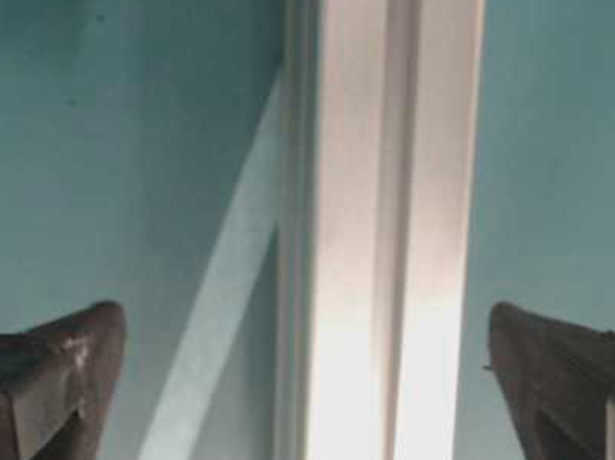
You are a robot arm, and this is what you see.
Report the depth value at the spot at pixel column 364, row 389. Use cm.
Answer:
Looks like 18.7 centimetres.
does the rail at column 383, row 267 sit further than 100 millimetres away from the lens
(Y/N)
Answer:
Y
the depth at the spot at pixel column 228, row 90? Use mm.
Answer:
Its depth is about 219 millimetres.
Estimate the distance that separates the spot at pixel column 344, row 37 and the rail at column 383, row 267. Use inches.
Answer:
Around 1.7 inches.
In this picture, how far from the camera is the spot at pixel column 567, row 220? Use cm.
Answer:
The camera is 23.2 centimetres from the spot at pixel column 567, row 220.
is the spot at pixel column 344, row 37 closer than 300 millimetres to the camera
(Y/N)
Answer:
Y
